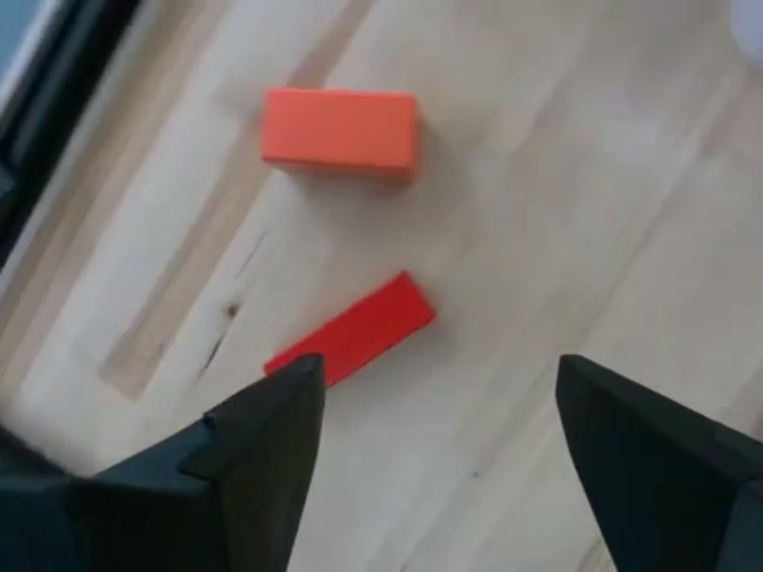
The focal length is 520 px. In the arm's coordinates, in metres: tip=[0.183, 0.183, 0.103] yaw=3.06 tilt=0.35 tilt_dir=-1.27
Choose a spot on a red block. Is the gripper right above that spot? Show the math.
Red block: at (391, 312)
Going straight down, the gripper lands at: (465, 327)
Error right in the picture ≈ -0.031 m
Error up in the picture ≈ 0.008 m
Picture right, in the arm's axes = (cos(yaw), sin(yaw)) = (cos(3.06), sin(3.06)) = (-0.997, 0.082)
Picture up, in the arm's axes = (-sin(yaw), cos(yaw)) = (-0.082, -0.997)
Move = error right × picture right + error up × picture up = -0.031 × (-0.997, 0.082) + 0.008 × (-0.082, -0.997) = (0.030, -0.011) m
Goal = tip + move = (0.183, 0.183) + (0.030, -0.011) = (0.213, 0.172) m
Distance to move = √(0.030² + (-0.011)²) = 0.032 m
Lined up (within 0.02 m)? 0.032 ≥ 0.02, so no
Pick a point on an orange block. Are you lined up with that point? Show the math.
Orange block: at (334, 132)
Going straight down, the gripper lands at: (465, 327)
Error right in the picture ≈ -0.051 m
Error up in the picture ≈ 0.079 m
Picture right, in the arm's axes = (cos(yaw), sin(yaw)) = (cos(3.06), sin(3.06)) = (-0.997, 0.082)
Picture up, in the arm's axes = (-sin(yaw), cos(yaw)) = (-0.082, -0.997)
Move = error right × picture right + error up × picture up = -0.051 × (-0.997, 0.082) + 0.079 × (-0.082, -0.997) = (0.044, -0.083) m
Goal = tip + move = (0.183, 0.183) + (0.044, -0.083) = (0.227, 0.100) m
Distance to move = √(0.044² + (-0.083)²) = 0.094 m
Lined up (within 0.02 m)? 0.094 ≥ 0.02, so no
